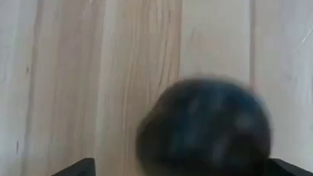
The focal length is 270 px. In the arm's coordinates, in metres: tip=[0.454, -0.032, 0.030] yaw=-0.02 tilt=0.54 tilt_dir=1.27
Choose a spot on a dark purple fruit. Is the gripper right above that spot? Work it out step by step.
Dark purple fruit: pixel (205, 141)
Where the gripper would land: (185, 170)
Offset right in the picture ~ 0.005 m
Offset up in the picture ~ 0.011 m
Picture right, in the arm's axes = (cos(yaw), sin(yaw)) = (cos(-0.02), sin(-0.02)) = (1.000, -0.020)
Picture up, in the arm's axes = (-sin(yaw), cos(yaw)) = (0.020, 1.000)
Move = offset right * picture right + offset up * picture up = 0.005 * (1.000, -0.020) + 0.011 * (0.020, 1.000) = (0.005, 0.011) m
New position = tip + move = (0.454, -0.032) + (0.005, 0.011) = (0.459, -0.021) m
Distance to move = sqrt(0.005**2 + 0.011**2) = 0.012 m
Lined up (within 0.02 m)? 0.012 < 0.02, so yes
